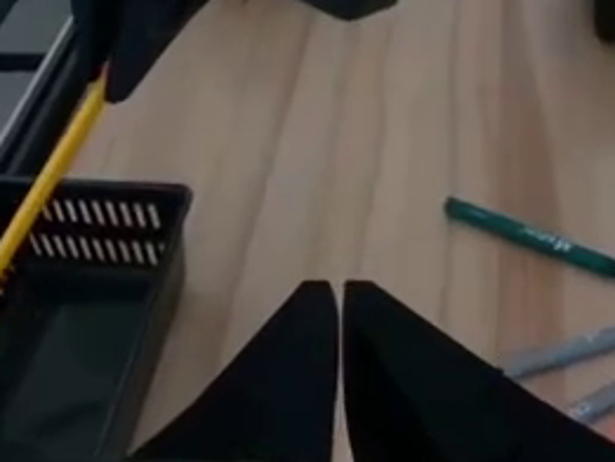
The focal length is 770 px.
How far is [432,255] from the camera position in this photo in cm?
35.7

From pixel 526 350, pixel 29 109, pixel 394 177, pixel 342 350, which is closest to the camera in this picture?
pixel 342 350

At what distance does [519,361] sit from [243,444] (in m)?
0.269

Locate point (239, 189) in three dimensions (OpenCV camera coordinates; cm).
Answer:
(-3.6, -2.2, 39.7)

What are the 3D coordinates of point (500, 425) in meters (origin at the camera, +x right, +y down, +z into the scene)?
(0.016, 0.017, 0.067)

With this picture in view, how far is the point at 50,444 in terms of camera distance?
31.9cm

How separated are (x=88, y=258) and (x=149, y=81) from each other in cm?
14.2

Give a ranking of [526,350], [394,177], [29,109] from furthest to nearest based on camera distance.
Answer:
[29,109] > [394,177] > [526,350]

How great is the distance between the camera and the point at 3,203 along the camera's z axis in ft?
1.145

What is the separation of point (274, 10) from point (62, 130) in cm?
15.7

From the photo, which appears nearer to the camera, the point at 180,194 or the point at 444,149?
the point at 180,194

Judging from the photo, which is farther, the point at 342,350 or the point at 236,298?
the point at 236,298

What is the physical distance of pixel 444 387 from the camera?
74mm

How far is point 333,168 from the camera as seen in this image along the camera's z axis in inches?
15.67

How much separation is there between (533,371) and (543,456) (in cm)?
26.4

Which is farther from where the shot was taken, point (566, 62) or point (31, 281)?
point (566, 62)

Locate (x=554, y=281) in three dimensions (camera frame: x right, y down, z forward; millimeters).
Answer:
(108, 22, 341)

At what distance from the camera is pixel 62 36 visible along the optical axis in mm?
466

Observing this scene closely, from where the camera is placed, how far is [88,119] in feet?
0.981

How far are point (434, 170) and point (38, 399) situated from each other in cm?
21.6

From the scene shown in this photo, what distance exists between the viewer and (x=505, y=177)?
38.1 centimetres

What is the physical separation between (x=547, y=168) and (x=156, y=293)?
204 mm

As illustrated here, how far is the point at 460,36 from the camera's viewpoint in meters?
0.451
